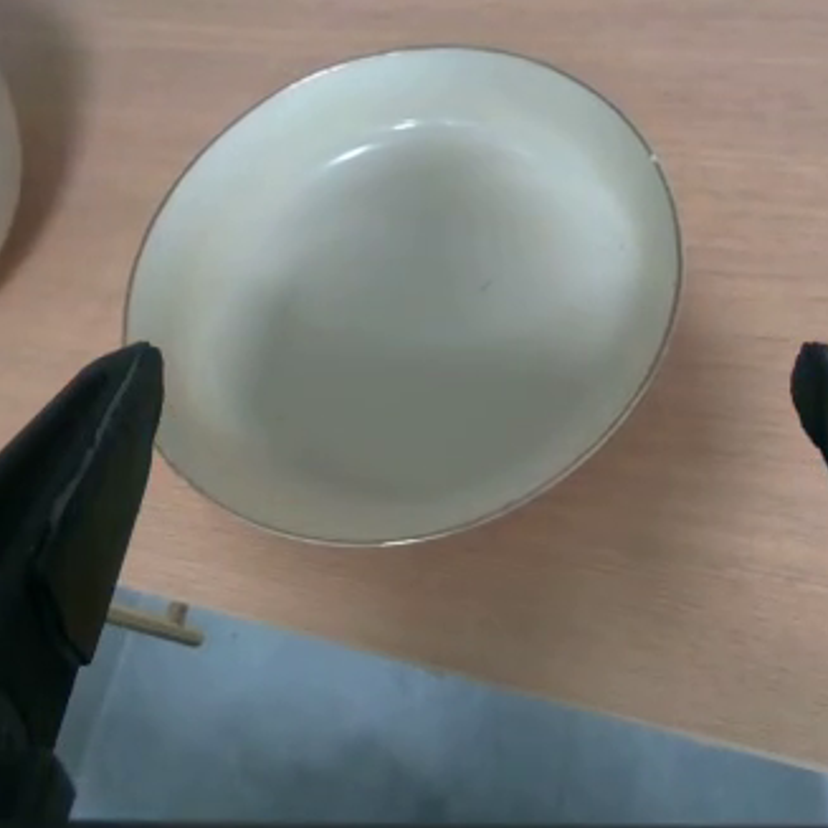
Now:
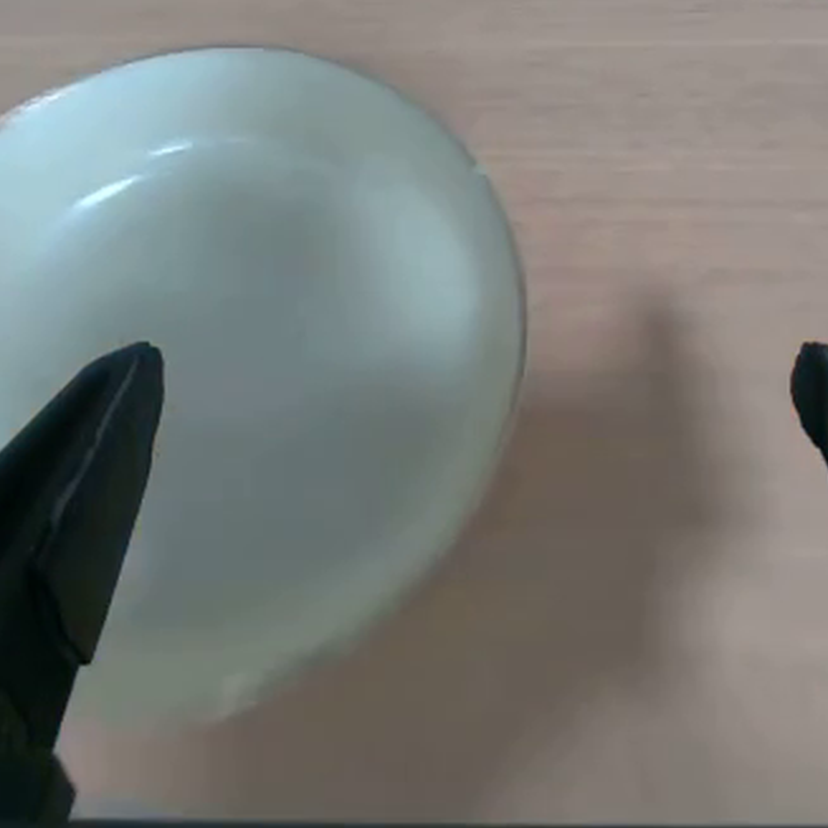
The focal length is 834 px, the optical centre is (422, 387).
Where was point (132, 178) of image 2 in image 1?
[366, 147]
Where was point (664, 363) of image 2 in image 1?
[797, 335]
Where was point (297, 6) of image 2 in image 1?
[504, 14]
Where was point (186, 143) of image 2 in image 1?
[410, 122]
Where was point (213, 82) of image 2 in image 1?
[434, 75]
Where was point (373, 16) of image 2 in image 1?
[569, 26]
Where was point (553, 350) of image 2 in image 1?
[701, 316]
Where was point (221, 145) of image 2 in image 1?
[434, 128]
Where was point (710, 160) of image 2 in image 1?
out of view
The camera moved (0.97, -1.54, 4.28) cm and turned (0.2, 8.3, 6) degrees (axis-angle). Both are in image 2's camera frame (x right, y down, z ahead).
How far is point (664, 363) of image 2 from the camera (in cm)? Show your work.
Match in image 1: (797, 335)
Lens distortion: small
Corrected for the turn = (797, 335) rotated by (-0.2, -8.3, -6) degrees = (653, 310)
Parallax in y = 310 - 363 = -53 px
Pixels from centre = 310 - 387 = -77 px
Depth = (focal length × move down - pixels from centre × move ahead) / parallax = (834 × (-1.54) - (-77) × 4.28) / (-53) = (-1284.36 - (-329.56)) / (-53) = -954.8 / (-53) = 18.0 cm
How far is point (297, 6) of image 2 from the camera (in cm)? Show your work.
Match in image 1: (504, 14)
Lens distortion: small
Corrected for the turn = (504, 14) rotated by (-0.2, -8.3, -6) degrees = (344, 17)
Parallax in x = 344 - 297 = 47 px
Pixels from centre = 344 - 422 = -78 px
Depth = (focal length × move right - pixels from centre × move ahead) / parallax = (834 × 0.97 - (-78) × 4.28) / 47 = (808.98 - (-333.84)) / 47 = 1142.82 / 47 = 24.3 cm
